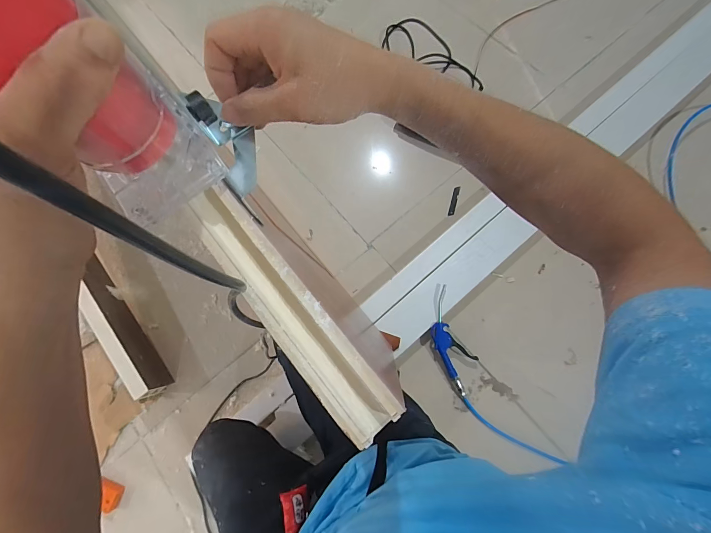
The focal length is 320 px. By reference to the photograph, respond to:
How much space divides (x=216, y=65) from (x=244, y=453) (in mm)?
649

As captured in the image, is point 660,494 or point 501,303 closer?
point 660,494

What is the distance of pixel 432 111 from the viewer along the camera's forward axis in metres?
0.23

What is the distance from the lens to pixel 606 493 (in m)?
0.17

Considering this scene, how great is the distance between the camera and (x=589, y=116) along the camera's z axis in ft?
3.26

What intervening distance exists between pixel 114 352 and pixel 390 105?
912mm

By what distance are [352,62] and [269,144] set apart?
3.033 ft

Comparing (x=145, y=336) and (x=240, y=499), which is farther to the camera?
(x=145, y=336)

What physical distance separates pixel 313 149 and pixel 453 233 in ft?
1.81

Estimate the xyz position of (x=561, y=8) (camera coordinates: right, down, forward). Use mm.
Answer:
(741, -930, 1141)

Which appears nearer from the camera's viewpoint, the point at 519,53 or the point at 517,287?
the point at 517,287

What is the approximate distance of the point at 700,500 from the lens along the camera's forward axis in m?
0.15

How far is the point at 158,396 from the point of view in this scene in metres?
0.88

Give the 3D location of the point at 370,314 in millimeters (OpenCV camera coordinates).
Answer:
(41, 130, 863)

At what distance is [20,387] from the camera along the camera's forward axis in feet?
0.53

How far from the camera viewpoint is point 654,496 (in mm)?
157

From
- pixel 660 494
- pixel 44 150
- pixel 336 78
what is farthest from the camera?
pixel 336 78

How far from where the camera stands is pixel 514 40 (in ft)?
3.66

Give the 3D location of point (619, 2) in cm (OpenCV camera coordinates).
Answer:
(89.7, -89.9, 107.7)

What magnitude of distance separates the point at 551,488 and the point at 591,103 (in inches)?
47.88

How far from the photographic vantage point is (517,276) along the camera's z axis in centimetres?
90.1

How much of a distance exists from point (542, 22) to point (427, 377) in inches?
51.41

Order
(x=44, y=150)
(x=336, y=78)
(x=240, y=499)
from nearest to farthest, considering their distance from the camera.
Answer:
(x=44, y=150), (x=336, y=78), (x=240, y=499)
